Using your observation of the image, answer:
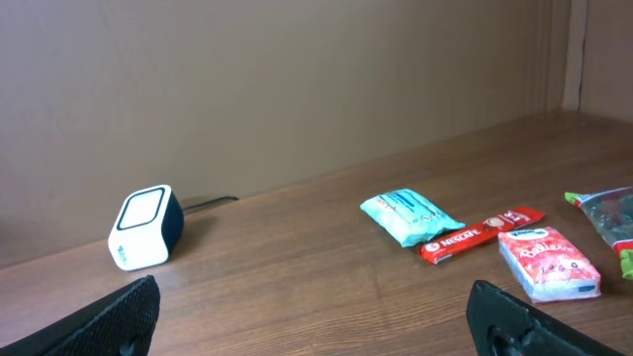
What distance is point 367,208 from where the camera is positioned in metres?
0.46

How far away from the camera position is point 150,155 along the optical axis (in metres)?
0.59

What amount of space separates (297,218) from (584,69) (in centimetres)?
57.5

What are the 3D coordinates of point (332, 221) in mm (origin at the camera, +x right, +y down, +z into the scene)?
(29, 66, 481)

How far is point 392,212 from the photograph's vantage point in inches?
16.35

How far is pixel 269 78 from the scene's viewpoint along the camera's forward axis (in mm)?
556

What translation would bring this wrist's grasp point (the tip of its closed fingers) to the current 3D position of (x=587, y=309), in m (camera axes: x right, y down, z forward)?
(0.226, 0.074, 0.167)

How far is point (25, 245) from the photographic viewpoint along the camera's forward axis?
63.4 cm

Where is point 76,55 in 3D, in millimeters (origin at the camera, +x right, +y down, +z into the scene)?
(-380, -194, 509)

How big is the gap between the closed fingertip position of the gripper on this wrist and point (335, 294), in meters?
0.27

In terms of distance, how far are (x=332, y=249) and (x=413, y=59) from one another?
371 mm

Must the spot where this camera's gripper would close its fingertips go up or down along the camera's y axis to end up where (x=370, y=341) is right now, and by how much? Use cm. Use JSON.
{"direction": "down", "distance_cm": 11.4}

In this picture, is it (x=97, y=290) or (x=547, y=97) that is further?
(x=547, y=97)

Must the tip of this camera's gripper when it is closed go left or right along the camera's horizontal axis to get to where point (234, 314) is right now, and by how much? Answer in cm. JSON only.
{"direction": "left", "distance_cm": 8.9}

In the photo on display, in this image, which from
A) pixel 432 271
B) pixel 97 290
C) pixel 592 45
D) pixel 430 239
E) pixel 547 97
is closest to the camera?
pixel 432 271

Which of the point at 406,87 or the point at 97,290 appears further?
the point at 406,87

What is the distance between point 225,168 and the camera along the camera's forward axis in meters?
0.61

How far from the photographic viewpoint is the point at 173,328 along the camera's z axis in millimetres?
366

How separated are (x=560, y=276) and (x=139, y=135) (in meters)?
0.62

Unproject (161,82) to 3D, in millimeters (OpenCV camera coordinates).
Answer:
(-257, -160, 540)

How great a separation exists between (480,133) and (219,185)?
1.708ft

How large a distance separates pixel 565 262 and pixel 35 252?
0.86 meters

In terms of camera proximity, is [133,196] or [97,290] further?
[133,196]

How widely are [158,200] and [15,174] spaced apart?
0.29 metres

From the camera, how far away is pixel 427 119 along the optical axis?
0.62 m

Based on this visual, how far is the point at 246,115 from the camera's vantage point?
578mm

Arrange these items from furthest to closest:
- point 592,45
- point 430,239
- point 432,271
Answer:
point 592,45, point 430,239, point 432,271
